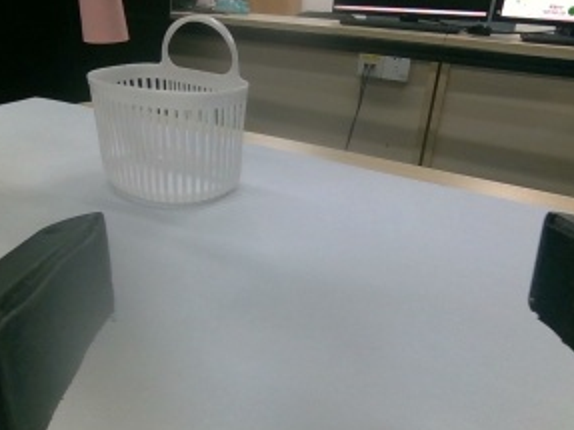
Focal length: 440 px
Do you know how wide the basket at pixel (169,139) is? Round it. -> approximately 12 cm
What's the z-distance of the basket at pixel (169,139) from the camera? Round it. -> approximately 33 cm
